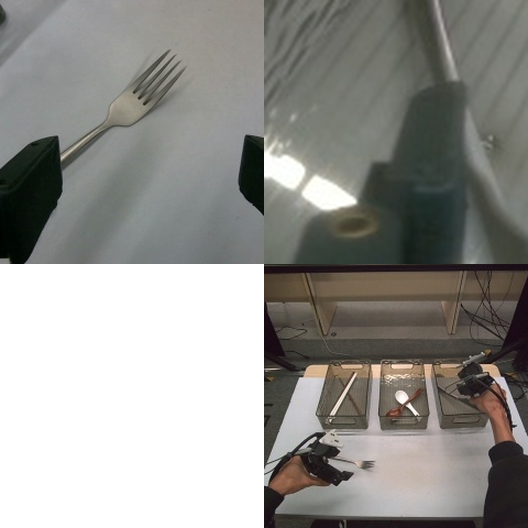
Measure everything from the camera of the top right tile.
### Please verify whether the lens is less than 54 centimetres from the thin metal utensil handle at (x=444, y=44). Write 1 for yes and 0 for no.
1

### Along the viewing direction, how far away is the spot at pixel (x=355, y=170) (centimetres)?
21.9 centimetres.

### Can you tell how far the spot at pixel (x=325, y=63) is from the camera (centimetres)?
22.8 centimetres.

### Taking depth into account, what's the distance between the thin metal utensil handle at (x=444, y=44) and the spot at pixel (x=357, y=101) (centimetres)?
4.3 centimetres.

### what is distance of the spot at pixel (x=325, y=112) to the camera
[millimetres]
223 millimetres.

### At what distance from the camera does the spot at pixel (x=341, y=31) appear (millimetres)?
233 millimetres.

